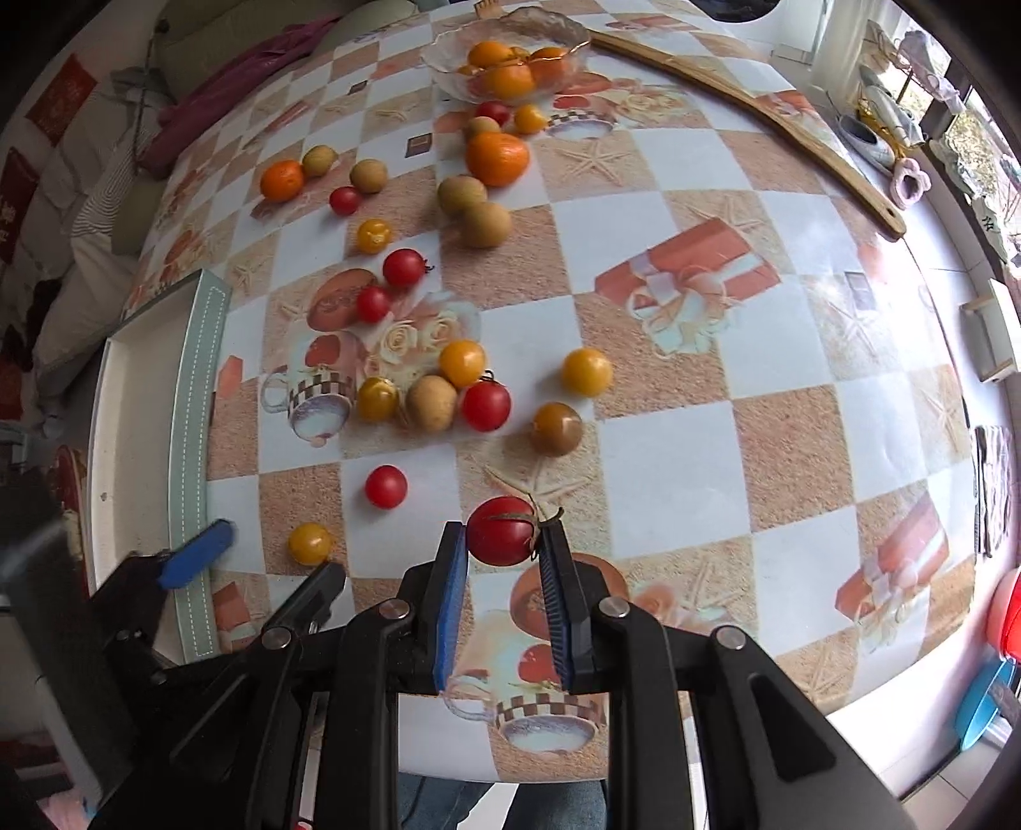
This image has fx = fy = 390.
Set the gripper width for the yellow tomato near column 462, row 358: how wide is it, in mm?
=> 21 mm
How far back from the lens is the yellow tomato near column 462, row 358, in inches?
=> 6.7 in
